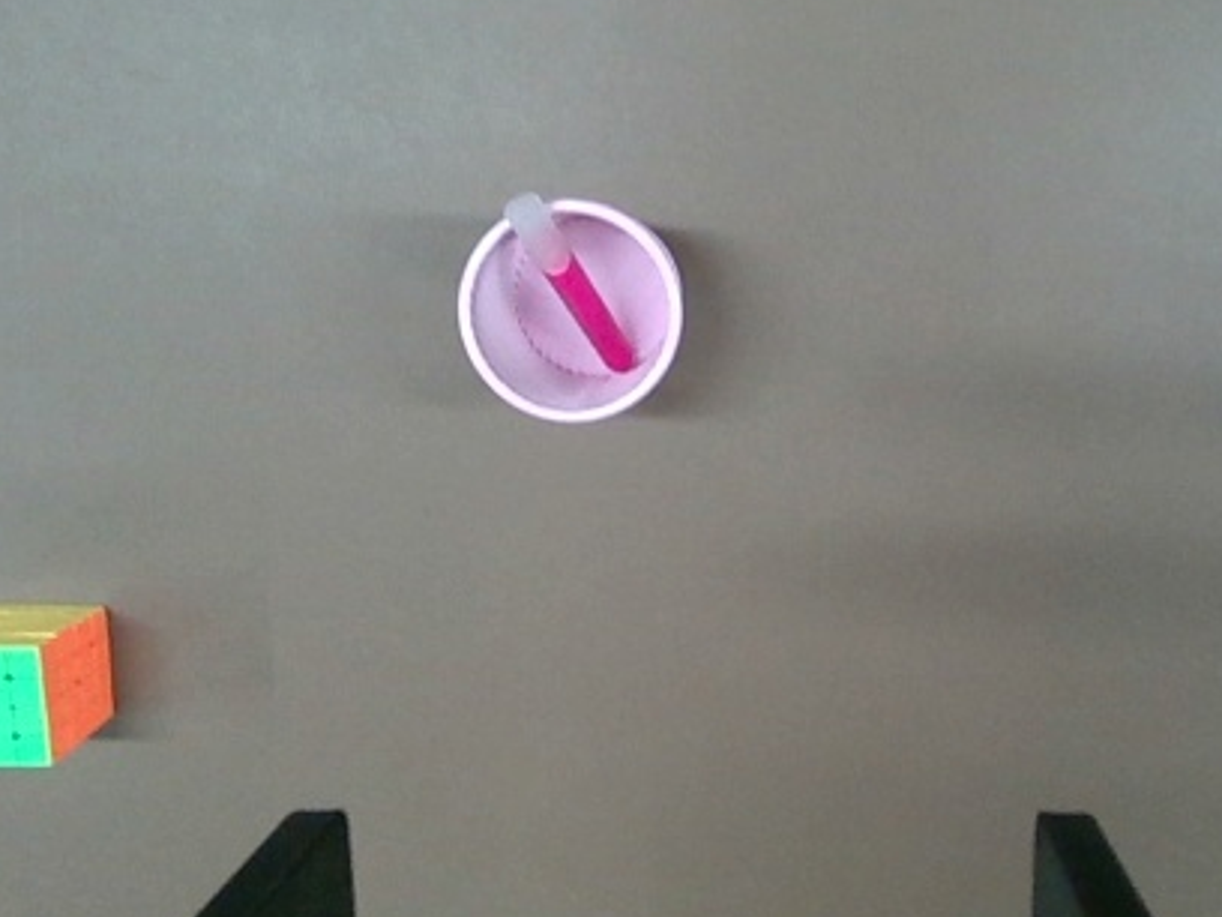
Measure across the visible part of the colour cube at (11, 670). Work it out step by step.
Real span: about 8.2 cm
Edge pixels: (11, 603), (11, 768)
Span in pixels = 768 - 603 = 165 px
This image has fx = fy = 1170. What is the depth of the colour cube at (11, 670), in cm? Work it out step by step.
Depth = focal length * real span / span in pixels = 1170 * 8.2 / 165 = 58.1 cm
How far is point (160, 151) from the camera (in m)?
0.546
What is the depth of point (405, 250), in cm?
55.9
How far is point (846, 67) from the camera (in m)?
0.550
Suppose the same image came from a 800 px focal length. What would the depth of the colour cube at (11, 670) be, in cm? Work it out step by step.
Depth = focal length * real span / span in pixels = 800 * 8.2 / 165 = 39.8 cm
